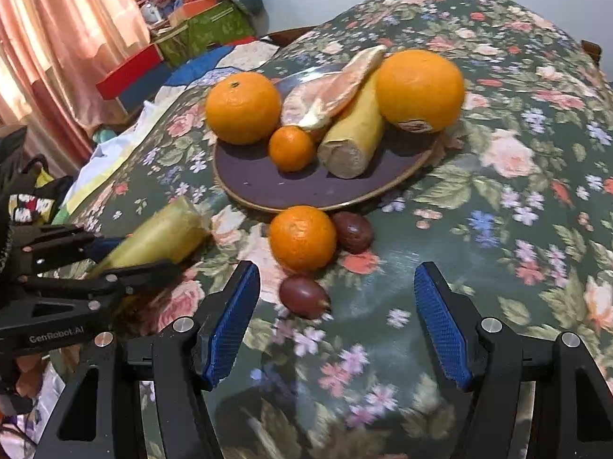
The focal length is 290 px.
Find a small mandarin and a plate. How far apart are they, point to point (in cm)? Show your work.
Small mandarin: pixel (291, 148), depth ≈ 19.9 cm
Plate: pixel (269, 181), depth ≈ 21.4 cm
Gap in the image plane ≈ 2.9 cm
Depth gap = 21.4 − 19.9 = 1.5 cm
Straight-line distance = √(gap in the image plane² + depth gap²) = √(2.9² + 1.5²) = 3.3 cm
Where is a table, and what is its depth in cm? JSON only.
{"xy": [556, 167], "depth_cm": 16.9}
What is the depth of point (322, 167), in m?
0.217
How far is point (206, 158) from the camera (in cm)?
25.2
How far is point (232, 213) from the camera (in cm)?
20.6
